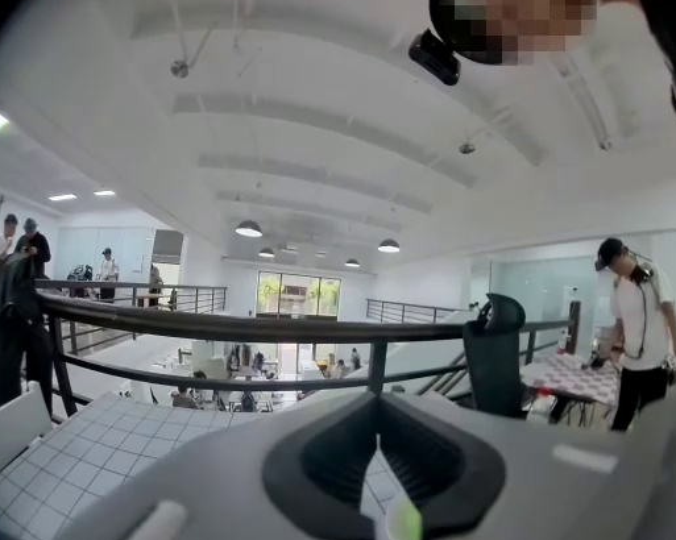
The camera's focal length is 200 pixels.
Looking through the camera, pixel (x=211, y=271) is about 5.46 meters away.
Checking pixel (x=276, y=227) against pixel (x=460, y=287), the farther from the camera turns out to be pixel (x=276, y=227).
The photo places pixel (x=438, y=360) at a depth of 2.04 meters.
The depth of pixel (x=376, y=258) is 6.58 meters.
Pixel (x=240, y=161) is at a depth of 3.73 meters.
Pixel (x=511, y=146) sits 2.02 meters from the camera.
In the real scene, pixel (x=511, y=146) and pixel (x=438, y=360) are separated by 3.21 meters, point to point.
